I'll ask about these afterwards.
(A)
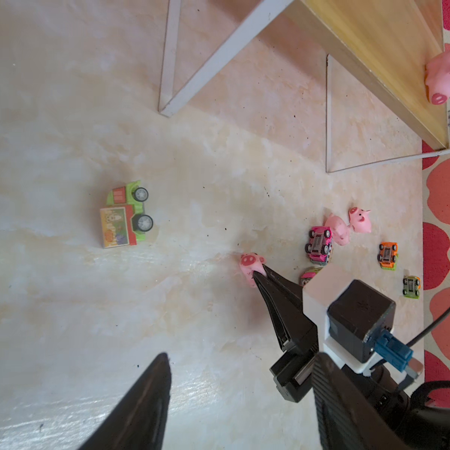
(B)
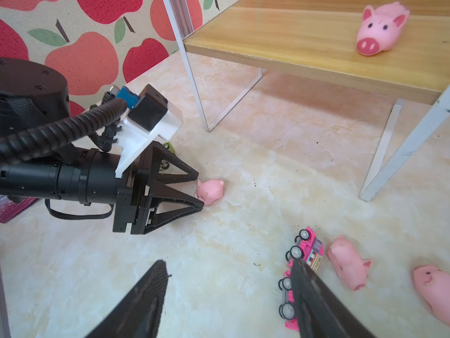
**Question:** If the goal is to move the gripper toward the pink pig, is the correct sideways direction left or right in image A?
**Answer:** Right

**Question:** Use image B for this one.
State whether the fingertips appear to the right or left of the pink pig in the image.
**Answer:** Left

